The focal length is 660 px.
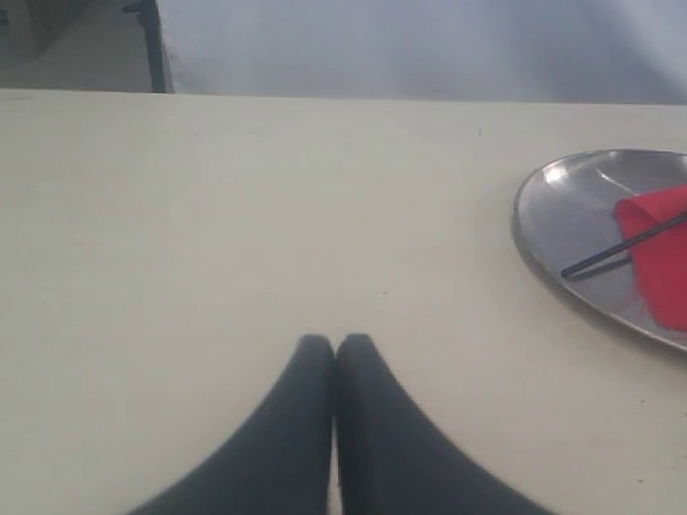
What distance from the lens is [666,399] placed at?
364 mm

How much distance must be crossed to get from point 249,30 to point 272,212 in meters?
0.381

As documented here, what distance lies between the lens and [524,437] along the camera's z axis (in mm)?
341

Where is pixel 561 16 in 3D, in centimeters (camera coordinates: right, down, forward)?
(26.2, -28.8, 78.9)

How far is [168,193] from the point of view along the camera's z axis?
1.685 feet

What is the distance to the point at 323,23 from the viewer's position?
78.9 centimetres

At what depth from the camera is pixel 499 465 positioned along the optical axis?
0.327m

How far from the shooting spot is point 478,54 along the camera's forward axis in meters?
0.817

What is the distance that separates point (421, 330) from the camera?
402 millimetres

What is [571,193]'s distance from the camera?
52.4 centimetres

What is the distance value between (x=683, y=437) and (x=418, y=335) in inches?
5.66

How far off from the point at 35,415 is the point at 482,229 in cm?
31.5

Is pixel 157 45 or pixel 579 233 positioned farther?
pixel 157 45

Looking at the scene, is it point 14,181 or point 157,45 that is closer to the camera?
point 14,181

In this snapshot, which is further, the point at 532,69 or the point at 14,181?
the point at 532,69

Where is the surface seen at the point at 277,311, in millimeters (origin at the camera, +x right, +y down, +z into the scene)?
(-40, 33, 409)

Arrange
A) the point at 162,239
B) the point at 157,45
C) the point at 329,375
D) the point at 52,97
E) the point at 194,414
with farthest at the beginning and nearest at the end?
the point at 157,45 → the point at 52,97 → the point at 162,239 → the point at 194,414 → the point at 329,375

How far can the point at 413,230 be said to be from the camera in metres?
0.487

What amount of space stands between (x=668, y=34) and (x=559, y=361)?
582 millimetres

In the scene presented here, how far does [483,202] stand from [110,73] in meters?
1.817

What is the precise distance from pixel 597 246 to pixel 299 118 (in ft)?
0.985

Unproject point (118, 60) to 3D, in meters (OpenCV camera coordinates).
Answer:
(-0.726, -0.637, 2.121)

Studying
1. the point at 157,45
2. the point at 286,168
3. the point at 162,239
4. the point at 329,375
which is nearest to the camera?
the point at 329,375
